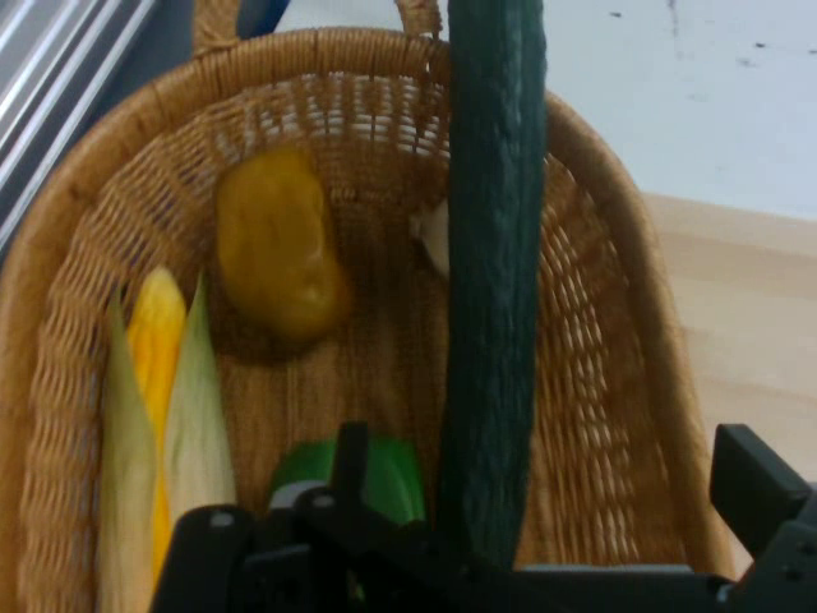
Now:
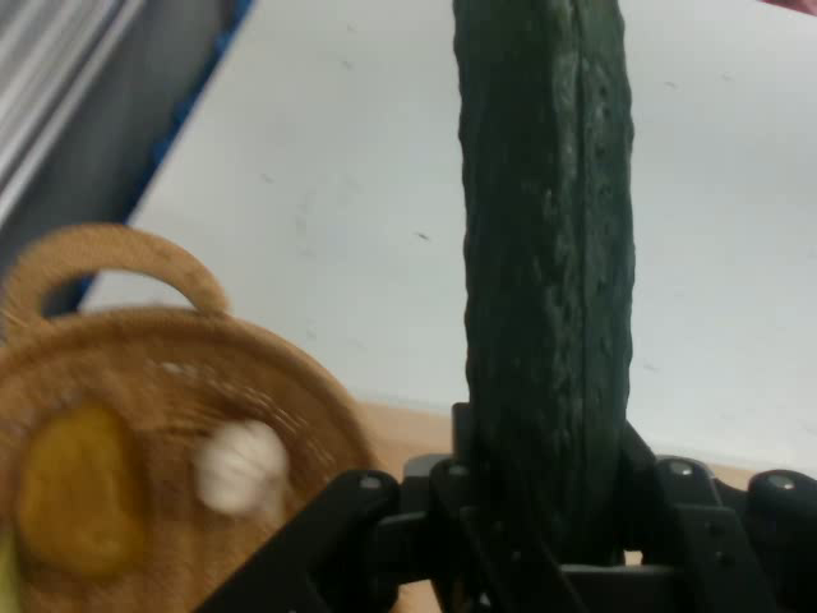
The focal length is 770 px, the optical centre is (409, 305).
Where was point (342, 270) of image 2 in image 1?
hidden
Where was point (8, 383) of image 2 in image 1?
[196, 116]
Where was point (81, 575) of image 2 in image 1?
[284, 330]
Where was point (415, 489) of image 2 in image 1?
moved
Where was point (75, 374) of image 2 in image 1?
[266, 116]
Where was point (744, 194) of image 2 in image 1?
out of view
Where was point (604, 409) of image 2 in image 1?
moved
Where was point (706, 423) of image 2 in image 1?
out of view
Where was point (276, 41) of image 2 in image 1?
out of view
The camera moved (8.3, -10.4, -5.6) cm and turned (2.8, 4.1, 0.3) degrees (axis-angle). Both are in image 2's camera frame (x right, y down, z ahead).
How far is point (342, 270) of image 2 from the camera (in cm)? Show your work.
Same point in image 1: hidden, so can't triangulate
Depth by eye ≈ 49.5 cm
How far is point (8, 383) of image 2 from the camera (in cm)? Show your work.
Same point in image 1: (196, 116)
Lens distortion: small
Corrected for the turn = (196, 116) rotated by (-2.8, -4.1, -0.3) degrees = (137, 153)
Disparity in y = 153 − 383 = -230 px
Pixels from centre = 153 − 305 = -152 px
Depth = (focal length × move down − pixels from centre × move ahead) ÷ disparity = (770 × (-10.4) − (-152) × (-5.6)) ÷ (-230) = (-8008 − 851.2) ÷ (-230) = -8859.2 ÷ (-230) = 38.5 cm
